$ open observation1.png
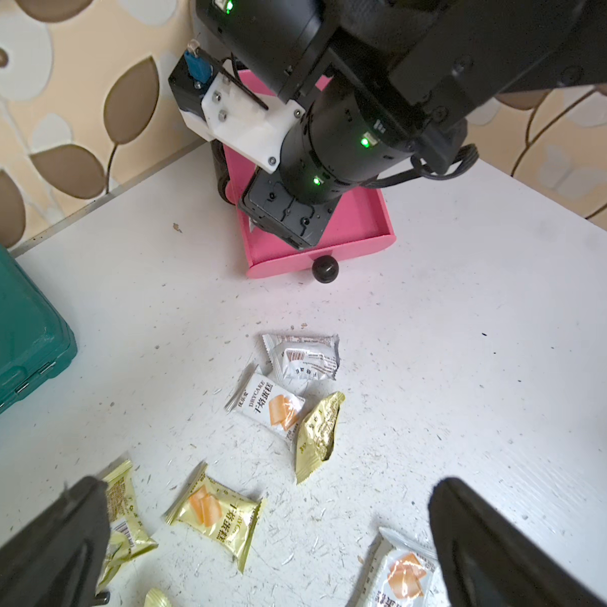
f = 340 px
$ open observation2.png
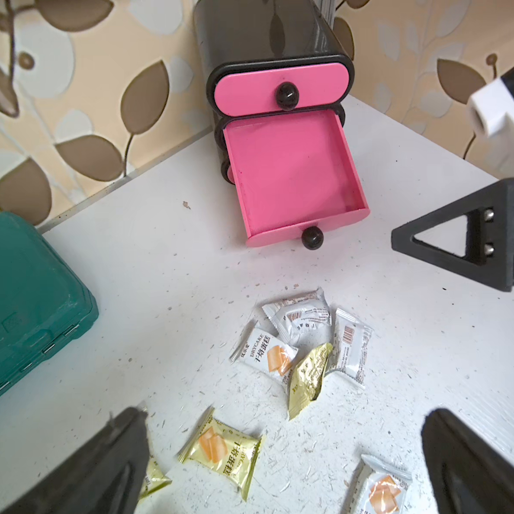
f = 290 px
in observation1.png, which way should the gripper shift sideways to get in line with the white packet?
right

